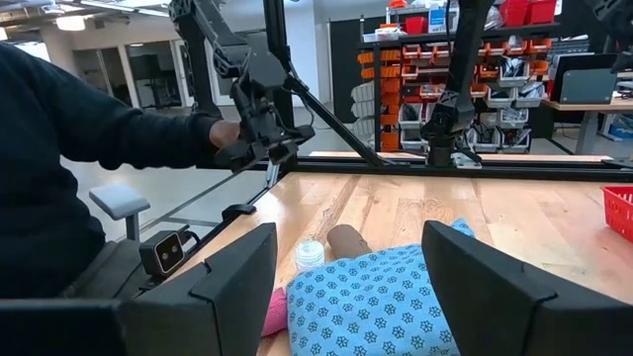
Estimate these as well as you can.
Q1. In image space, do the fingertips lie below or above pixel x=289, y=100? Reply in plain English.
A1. In the photo, the fingertips are below pixel x=289, y=100.

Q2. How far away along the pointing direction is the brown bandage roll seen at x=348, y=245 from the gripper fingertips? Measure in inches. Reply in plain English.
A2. The fingertips would come level with the brown bandage roll seen at x=348, y=245 after a forward move of 10.0 in.

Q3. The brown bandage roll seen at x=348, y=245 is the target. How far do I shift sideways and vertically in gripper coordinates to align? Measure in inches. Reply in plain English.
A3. The alignment correction needed for the brown bandage roll seen at x=348, y=245 in the gripper's own frame is 1.1 in to the right and 6.5 in down.

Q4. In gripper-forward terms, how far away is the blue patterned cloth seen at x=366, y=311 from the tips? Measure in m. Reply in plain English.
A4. The along-axis distance from the fingertips to the blue patterned cloth seen at x=366, y=311 works out to 0.119 m.

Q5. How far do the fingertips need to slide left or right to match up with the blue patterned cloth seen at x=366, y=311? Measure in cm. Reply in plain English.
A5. The left/right displacement of the blue patterned cloth seen at x=366, y=311 relative to the tool tip is 3.1 cm to the right.

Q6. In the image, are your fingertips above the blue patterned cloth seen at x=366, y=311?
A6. Yes.

